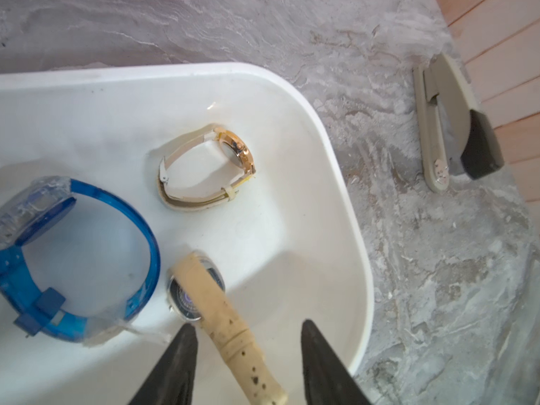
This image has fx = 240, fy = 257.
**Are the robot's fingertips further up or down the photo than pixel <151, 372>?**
up

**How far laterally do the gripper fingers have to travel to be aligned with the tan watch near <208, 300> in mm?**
left: 22 millimetres

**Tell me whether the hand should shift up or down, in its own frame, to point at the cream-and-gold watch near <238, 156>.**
up

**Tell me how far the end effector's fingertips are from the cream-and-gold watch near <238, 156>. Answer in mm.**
101 millimetres

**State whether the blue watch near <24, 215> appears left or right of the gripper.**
left

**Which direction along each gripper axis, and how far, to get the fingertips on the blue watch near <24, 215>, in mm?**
left: 96 millimetres / up: 35 millimetres / forward: 26 millimetres

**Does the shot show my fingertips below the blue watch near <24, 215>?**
yes

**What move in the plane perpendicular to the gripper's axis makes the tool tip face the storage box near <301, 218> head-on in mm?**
right: 36 millimetres / up: 3 millimetres

